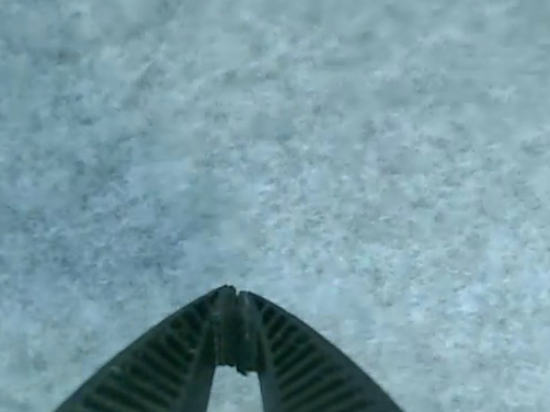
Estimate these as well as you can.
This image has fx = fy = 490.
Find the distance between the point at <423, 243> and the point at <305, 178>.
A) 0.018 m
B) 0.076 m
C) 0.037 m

C)

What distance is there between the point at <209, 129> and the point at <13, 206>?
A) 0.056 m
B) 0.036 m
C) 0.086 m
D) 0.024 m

A)

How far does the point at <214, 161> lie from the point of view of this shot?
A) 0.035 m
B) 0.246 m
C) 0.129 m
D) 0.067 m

C)

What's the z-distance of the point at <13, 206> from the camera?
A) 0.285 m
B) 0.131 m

B)

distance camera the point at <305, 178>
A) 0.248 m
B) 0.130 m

B)

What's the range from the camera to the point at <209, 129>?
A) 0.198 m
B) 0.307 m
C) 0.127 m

C)

